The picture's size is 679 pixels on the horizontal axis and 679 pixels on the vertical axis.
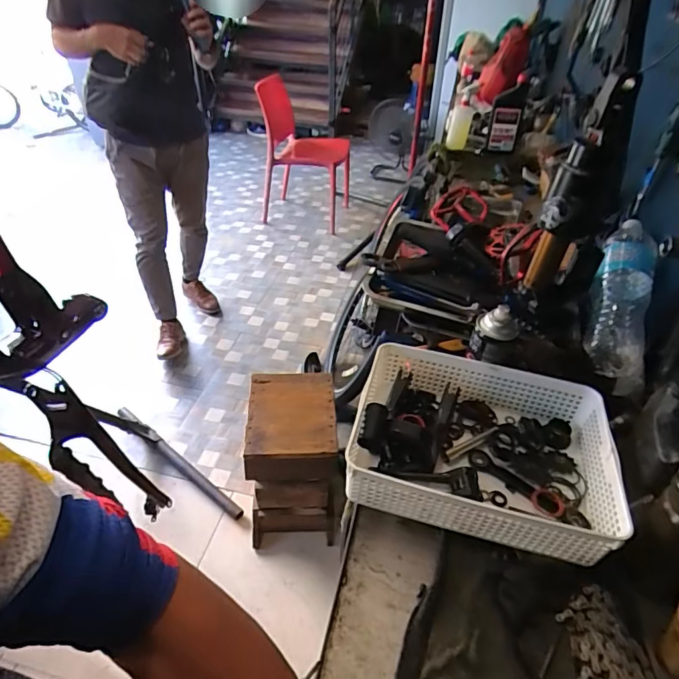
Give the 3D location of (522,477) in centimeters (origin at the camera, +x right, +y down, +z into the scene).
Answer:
(24.7, 18.6, 64.2)

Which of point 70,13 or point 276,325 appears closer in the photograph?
point 70,13

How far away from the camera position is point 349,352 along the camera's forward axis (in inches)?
79.82

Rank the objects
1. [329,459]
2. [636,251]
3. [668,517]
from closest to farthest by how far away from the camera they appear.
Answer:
[668,517], [636,251], [329,459]

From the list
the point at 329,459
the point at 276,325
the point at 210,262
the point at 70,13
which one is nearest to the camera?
the point at 329,459

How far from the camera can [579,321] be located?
84.3 centimetres

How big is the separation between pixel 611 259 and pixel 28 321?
1101mm

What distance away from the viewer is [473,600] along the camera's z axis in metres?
0.54

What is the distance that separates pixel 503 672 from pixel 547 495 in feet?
0.69

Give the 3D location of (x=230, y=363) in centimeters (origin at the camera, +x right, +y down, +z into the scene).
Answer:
(-48.4, 10.5, 212.2)

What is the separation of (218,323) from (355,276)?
0.79m

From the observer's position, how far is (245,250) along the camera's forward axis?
2.81 metres

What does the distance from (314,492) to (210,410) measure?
2.198ft

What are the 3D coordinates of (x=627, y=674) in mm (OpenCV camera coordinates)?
(297, 346, 491)

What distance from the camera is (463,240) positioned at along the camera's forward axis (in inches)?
33.36

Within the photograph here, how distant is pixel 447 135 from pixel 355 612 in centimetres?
174.5

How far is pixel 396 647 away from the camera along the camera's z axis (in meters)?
0.51

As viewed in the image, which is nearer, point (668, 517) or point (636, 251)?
point (668, 517)

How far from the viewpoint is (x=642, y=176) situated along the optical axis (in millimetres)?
906

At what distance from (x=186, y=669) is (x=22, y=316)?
2.776 ft

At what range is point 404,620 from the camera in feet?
1.75

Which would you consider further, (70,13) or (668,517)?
(70,13)

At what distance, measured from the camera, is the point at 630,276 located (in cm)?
85.2
